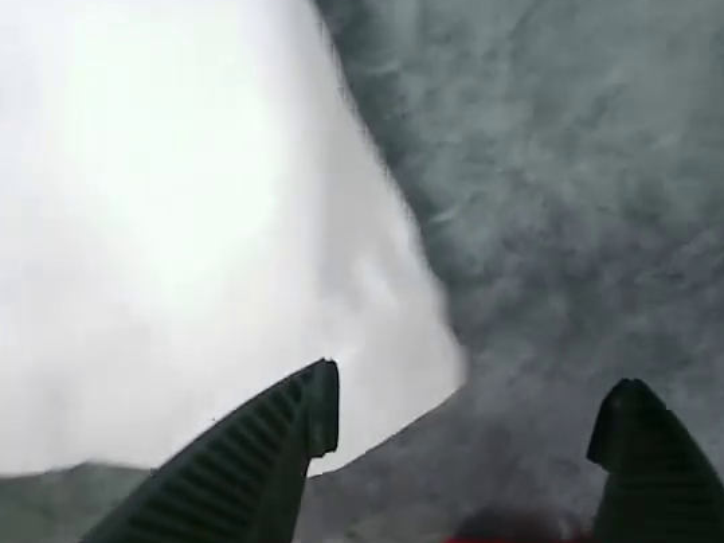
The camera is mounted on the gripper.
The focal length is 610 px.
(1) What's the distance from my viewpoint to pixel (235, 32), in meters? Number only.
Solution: 0.148
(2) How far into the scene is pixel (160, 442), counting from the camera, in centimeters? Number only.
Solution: 19.7
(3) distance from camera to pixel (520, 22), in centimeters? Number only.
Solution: 14.9
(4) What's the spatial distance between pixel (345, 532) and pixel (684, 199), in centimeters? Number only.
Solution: 15.3
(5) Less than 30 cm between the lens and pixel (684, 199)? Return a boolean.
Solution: True
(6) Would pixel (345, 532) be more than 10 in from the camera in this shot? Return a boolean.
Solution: False
